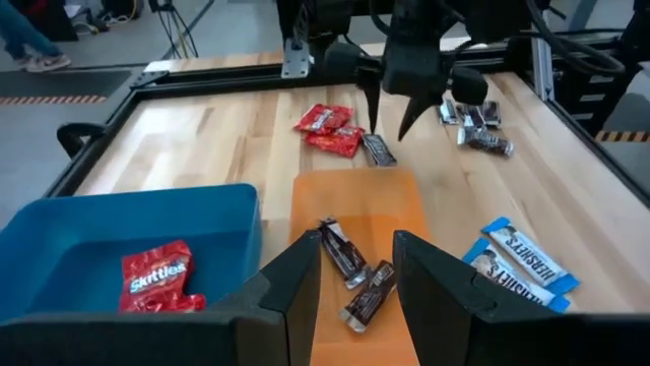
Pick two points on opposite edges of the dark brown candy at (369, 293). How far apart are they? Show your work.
Physical size ≈ 2.2 cm
Endpoints: (362, 288), (381, 304)
Size in the image = √((381 - 362)² + (304 - 288)²) = 25 px
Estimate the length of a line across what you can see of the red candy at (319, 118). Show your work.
Physical size ≈ 7.5 cm
Endpoints: (302, 117), (346, 121)
Size in the image = √((346 - 302)² + (121 - 117)²) = 44 px
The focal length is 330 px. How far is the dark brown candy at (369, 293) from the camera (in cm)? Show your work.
Distance = focal length × physical size / size in the image = 330 × 2.2 / 25 = 29.0 cm
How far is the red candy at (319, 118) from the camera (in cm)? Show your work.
Distance = focal length × physical size / size in the image = 330 × 7.5 / 44 = 56.2 cm
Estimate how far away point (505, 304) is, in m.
0.060
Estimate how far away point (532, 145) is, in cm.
46.6
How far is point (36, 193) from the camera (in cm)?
176.2
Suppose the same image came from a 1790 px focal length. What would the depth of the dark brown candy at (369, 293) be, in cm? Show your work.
Distance = focal length × physical size / size in the image = 1790 × 2.2 / 25 = 157.5 cm
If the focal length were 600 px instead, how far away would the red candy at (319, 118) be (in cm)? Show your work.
Distance = focal length × physical size / size in the image = 600 × 7.5 / 44 = 102.3 cm
